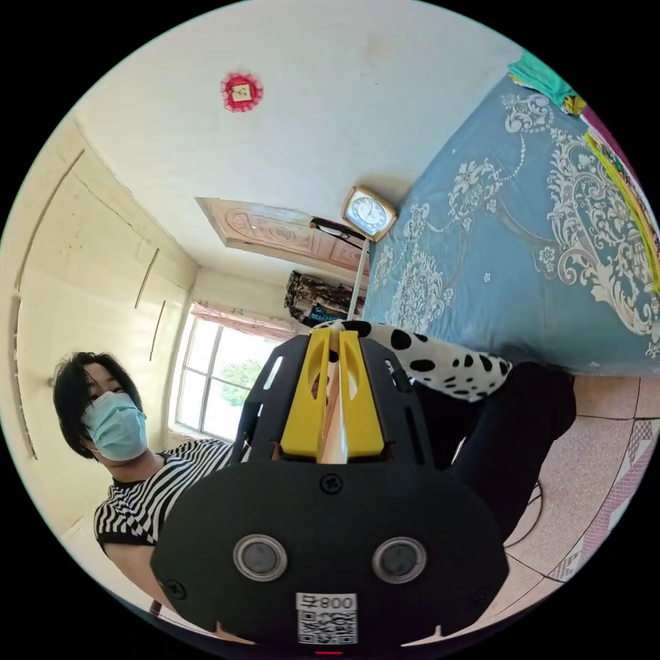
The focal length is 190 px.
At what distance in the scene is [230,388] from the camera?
11.482ft

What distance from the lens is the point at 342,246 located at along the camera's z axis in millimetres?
1986

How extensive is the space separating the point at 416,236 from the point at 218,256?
3114mm

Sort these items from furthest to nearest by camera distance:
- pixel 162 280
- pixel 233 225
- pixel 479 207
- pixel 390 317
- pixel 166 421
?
1. pixel 166 421
2. pixel 162 280
3. pixel 233 225
4. pixel 390 317
5. pixel 479 207

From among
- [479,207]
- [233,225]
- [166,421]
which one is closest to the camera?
[479,207]

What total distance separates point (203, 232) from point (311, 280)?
1705 mm

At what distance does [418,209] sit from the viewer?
82.0cm

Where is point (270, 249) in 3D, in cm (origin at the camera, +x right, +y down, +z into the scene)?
(-80.5, -120.2, 243.8)

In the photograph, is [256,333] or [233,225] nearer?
[233,225]

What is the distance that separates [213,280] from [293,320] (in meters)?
1.813

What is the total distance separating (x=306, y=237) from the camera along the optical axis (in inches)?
77.84

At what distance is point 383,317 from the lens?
1006 mm

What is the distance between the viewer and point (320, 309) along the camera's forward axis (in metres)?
2.837

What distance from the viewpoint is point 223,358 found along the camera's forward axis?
3.498 meters

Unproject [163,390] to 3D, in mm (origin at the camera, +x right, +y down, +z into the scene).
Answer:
(-3369, 1088, 2969)

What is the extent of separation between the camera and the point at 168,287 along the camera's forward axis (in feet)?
8.416

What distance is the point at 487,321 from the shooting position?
35.9 cm

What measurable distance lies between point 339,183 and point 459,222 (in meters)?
0.941

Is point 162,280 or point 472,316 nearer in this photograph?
point 472,316

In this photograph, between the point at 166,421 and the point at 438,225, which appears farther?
the point at 166,421

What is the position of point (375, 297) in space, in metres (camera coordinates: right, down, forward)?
(0.299, -0.253, 1.215)

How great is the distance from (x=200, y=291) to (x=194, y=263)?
57.4 cm

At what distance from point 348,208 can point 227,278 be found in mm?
3001
